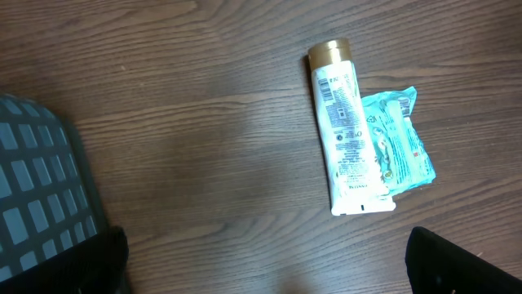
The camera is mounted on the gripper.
If you stood where the camera is, facing the same way, which way, left or right, would you turn your head to look straight at the teal packet at (403,160)?
right

Does a band rising from the image's bottom edge touch the teal packet at (403,160) before it touches the gold cap at (329,52)?
yes

